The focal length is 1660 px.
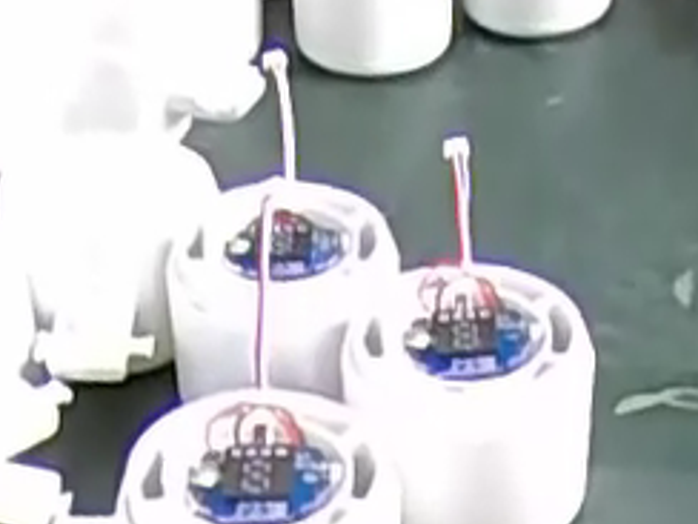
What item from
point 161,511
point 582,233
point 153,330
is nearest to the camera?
point 161,511

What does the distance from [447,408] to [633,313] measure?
13.0 cm

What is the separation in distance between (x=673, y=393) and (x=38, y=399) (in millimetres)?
170

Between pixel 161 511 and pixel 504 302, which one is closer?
pixel 161 511

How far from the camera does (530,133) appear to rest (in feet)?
1.853

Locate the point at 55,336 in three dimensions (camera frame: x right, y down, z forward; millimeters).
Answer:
(-76, 19, 435)

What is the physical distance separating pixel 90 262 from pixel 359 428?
12.0cm

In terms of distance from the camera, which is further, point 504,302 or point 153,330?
point 153,330

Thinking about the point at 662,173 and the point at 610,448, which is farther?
the point at 662,173

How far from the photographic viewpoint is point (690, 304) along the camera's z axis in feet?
1.612

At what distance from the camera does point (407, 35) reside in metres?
0.621

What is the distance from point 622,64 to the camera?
0.611m

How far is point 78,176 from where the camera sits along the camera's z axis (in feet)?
1.556

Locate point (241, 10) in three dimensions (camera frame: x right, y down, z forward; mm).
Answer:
(-39, -93, 613)

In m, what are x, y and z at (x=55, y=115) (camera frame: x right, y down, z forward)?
(-0.088, -0.044, 0.503)

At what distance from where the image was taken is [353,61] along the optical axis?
62.1 cm

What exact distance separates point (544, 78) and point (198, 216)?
220 millimetres

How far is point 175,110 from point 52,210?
0.321 feet

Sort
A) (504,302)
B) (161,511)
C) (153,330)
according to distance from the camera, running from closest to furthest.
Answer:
(161,511)
(504,302)
(153,330)

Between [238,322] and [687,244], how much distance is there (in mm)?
173

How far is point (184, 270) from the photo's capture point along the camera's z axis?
1.370 feet

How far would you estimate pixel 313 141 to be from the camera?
23.57 inches

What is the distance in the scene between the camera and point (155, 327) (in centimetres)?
44.1
